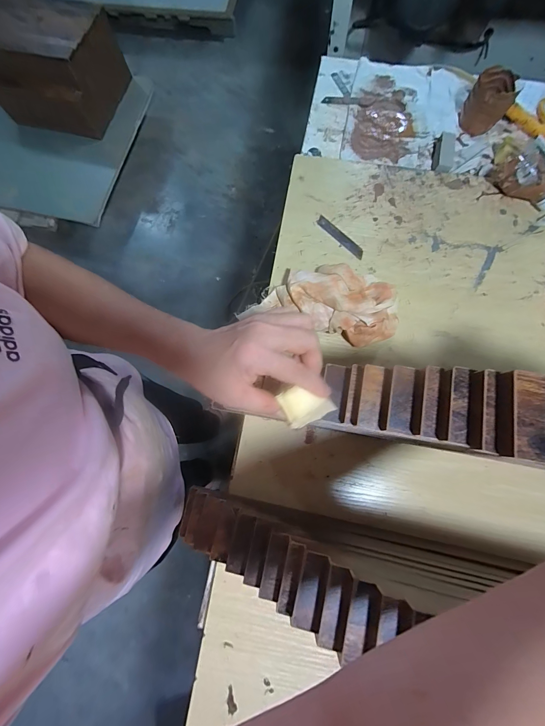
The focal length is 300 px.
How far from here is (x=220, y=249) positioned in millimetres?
1553

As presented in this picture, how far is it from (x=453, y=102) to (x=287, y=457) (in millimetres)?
714

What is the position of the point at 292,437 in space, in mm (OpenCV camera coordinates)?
(28, 105, 431)

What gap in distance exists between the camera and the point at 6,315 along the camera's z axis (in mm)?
214

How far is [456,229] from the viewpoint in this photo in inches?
19.56

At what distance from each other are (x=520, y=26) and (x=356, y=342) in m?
1.44

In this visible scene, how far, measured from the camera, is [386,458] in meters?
0.42

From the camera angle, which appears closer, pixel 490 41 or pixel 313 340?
pixel 313 340

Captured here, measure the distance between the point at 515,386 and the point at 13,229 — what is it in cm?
43.6

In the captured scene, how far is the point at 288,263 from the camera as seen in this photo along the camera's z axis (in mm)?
487

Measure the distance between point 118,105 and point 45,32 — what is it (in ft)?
1.09

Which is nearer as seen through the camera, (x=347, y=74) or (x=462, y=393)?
(x=462, y=393)

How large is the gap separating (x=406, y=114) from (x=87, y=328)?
0.66m

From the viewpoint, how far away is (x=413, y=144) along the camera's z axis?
551 mm

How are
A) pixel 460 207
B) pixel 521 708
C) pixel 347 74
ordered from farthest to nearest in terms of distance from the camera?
pixel 347 74 → pixel 460 207 → pixel 521 708

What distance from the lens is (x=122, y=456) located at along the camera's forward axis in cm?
32.7

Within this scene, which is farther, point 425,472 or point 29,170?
point 29,170

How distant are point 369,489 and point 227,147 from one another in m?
1.79

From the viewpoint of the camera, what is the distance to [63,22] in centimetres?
127.6

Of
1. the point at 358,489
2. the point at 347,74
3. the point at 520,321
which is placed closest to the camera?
the point at 358,489

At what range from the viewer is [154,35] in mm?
1742

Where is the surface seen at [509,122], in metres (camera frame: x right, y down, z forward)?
(0.439, -0.446, 0.563)

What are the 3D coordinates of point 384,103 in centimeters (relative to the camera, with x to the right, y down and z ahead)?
(20.9, -48.6, 56.9)
